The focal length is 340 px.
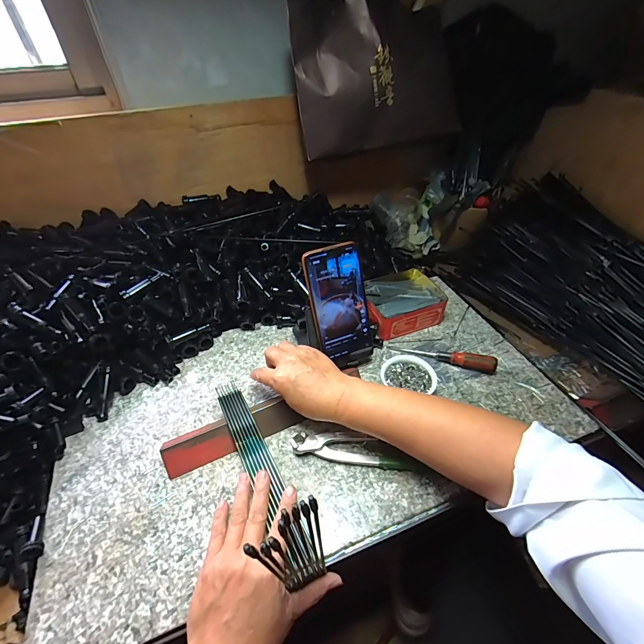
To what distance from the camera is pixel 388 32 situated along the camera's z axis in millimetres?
556

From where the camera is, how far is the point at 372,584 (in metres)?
0.848

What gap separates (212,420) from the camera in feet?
1.474

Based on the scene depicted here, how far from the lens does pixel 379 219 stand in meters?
0.776

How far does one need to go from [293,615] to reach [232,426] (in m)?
0.192

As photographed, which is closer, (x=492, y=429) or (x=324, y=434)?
(x=492, y=429)

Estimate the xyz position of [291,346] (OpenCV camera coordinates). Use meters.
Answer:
(-0.038, 0.031, 0.436)

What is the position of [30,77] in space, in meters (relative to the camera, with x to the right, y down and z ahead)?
(-0.518, -0.434, 0.609)

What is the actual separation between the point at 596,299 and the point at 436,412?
15.21 inches

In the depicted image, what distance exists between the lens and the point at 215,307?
1.773ft

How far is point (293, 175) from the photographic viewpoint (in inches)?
27.52

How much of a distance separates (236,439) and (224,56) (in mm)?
656

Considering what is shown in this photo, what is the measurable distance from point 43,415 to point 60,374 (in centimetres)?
5.3

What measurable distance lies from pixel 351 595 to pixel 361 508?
2.221 ft

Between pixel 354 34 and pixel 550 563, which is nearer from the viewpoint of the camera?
pixel 550 563

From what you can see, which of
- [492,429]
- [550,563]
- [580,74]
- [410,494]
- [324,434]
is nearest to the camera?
[550,563]

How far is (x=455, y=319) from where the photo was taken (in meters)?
0.588

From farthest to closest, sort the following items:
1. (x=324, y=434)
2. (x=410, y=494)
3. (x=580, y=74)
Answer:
(x=580, y=74) > (x=324, y=434) > (x=410, y=494)

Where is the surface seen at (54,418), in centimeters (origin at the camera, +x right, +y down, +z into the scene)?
(-33.4, 12.0, 42.8)

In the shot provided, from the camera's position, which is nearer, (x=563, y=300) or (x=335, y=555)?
(x=335, y=555)

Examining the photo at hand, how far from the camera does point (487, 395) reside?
1.554 feet

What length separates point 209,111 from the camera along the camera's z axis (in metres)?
0.580

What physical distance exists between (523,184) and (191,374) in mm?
749
